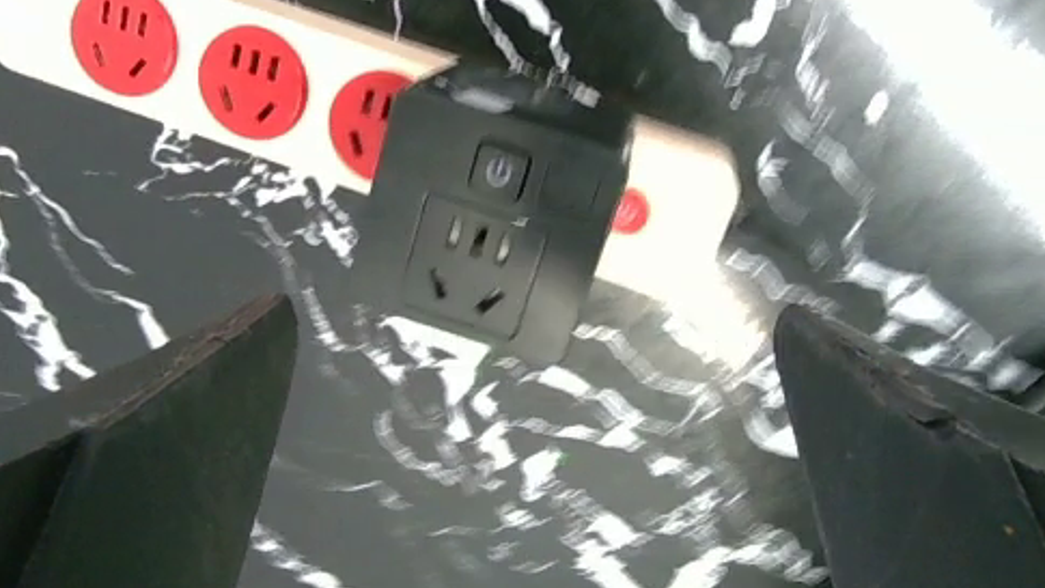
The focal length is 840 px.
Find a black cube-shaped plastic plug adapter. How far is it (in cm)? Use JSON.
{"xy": [503, 173], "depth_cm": 19.9}
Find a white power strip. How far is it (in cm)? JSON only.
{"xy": [85, 9], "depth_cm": 26.5}
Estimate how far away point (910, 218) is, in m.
0.281
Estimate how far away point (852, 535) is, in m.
0.113
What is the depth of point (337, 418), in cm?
33.3
